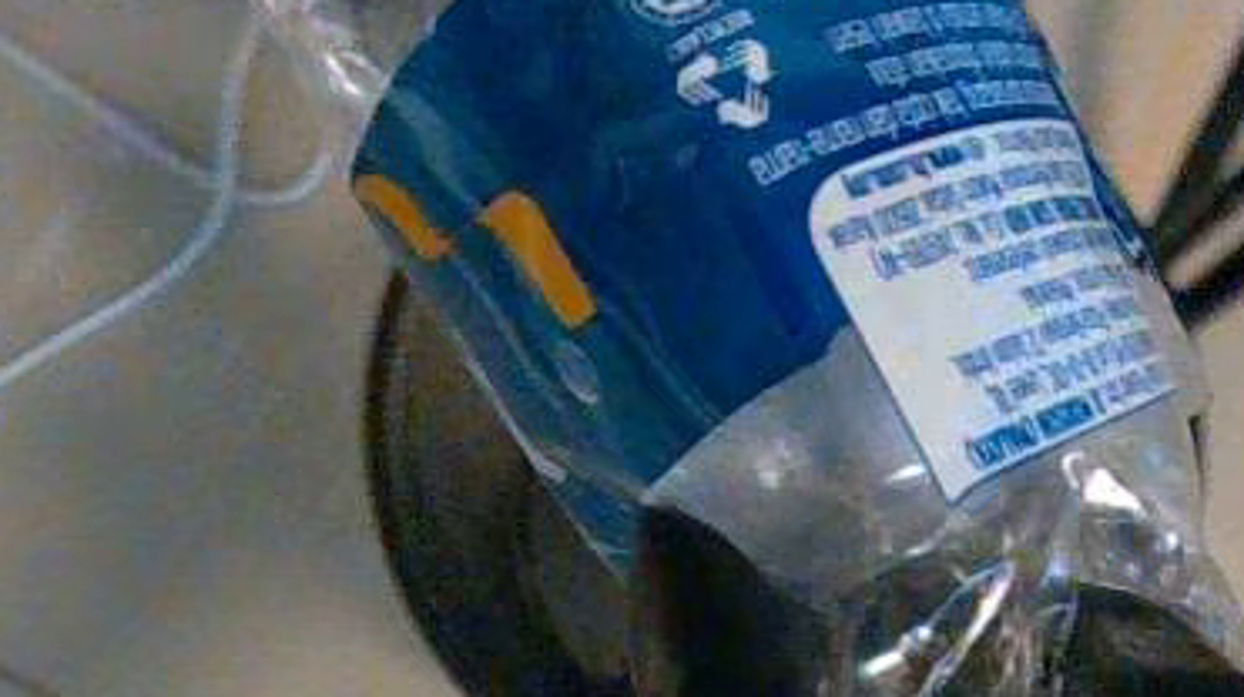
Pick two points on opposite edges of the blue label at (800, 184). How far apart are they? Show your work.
Physical size ≈ 5.5 cm
Edge pixels: (467, 348), (1051, 61)
Size in pixels = √((1051 − 467)² + (348 − 61)²) = 651 px
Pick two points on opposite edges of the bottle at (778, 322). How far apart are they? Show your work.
Physical size ≈ 5.3 cm
Edge pixels: (535, 461), (1087, 148)
Size in pixels = √((1087 − 535)² + (461 − 148)²) = 635 px
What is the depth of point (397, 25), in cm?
11.6
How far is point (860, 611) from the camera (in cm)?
10.0
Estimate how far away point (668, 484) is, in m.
0.106
